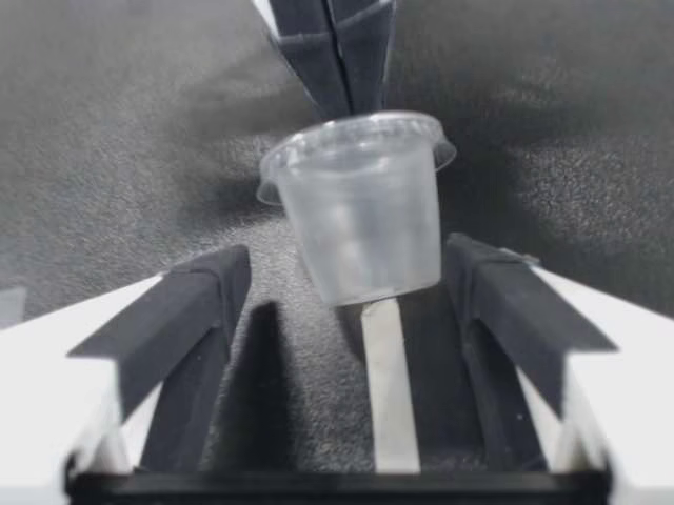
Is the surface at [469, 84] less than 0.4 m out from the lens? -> Yes
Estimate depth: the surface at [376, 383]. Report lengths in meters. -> About 0.150 m from the camera.
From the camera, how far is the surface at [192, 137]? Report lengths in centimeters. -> Looks like 19.2 cm.
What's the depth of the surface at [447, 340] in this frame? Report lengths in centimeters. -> About 15.1 cm.
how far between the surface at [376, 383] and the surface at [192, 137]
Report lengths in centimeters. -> The distance is about 9.1 cm.
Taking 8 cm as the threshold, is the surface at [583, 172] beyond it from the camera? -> Yes
